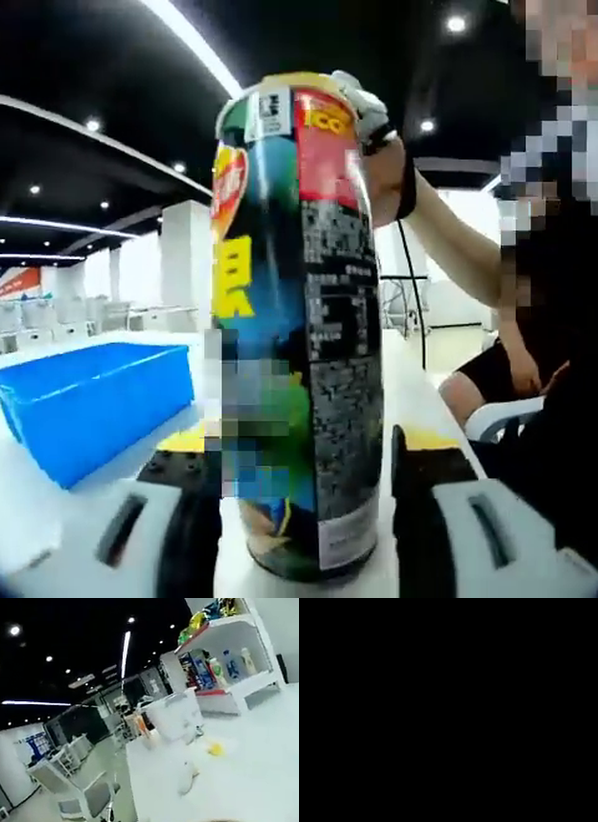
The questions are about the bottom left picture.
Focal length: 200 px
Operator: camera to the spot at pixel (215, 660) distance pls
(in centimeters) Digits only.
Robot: 109.0
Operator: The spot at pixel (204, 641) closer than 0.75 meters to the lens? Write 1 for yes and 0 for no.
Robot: 0
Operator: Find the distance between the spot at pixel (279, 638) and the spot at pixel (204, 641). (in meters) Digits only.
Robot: 1.695
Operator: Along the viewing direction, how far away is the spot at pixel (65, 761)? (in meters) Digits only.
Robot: 5.898
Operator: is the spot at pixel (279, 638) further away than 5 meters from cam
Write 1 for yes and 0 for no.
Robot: 0
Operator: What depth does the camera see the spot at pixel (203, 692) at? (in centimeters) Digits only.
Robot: 127.0
